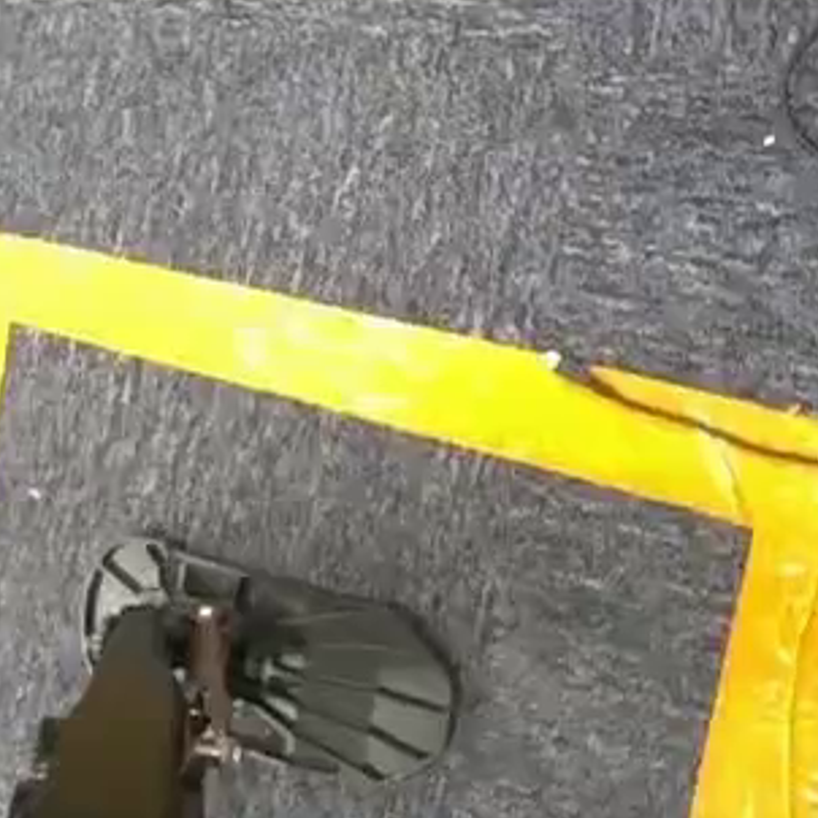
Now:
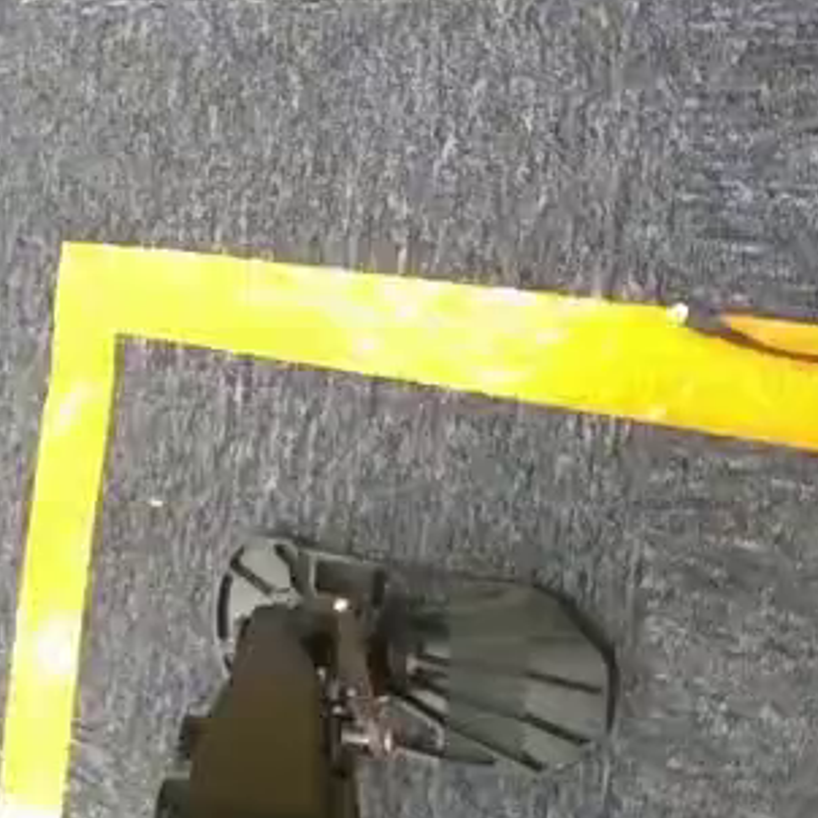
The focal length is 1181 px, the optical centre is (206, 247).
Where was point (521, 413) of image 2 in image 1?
[395, 439]
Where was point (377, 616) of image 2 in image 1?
[240, 623]
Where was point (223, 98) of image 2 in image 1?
[138, 104]
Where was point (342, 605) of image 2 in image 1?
[207, 611]
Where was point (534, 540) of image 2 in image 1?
[396, 562]
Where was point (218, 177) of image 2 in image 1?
[125, 180]
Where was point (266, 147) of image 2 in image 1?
[176, 156]
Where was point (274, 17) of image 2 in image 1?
[196, 29]
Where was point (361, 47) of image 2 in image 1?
[277, 69]
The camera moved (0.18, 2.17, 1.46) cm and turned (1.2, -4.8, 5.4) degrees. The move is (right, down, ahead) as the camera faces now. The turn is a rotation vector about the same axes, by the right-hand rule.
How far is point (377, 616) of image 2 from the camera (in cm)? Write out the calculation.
In image 1: (240, 623)
Lens distortion: small
Corrected for the turn = (240, 623) rotated by (-1.2, 4.8, -5.4) degrees = (377, 644)
Parallax in y = 644 − 616 = 28 px
Pixels from centre = 644 − 247 = 397 px
Depth = (focal length × move down − pixels from centre × move ahead) ÷ parallax = (1181 × 2.17 − 397 × 1.46) ÷ 28 = (2562.77 − 579.62) ÷ 28 = 1983.15 ÷ 28 = 70.8 cm
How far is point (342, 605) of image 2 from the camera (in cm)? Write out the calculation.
In image 1: (207, 611)
Lens distortion: small
Corrected for the turn = (207, 611) rotated by (-1.2, 4.8, -5.4) degrees = (342, 634)
Parallax in y = 634 − 605 = 29 px
Pixels from centre = 634 − 247 = 387 px
Depth = (focal length × move down − pixels from centre × move ahead) ÷ parallax = (1181 × 2.17 − 387 × 1.46) ÷ 29 = (2562.77 − 565.02) ÷ 29 = 1997.75 ÷ 29 = 68.9 cm
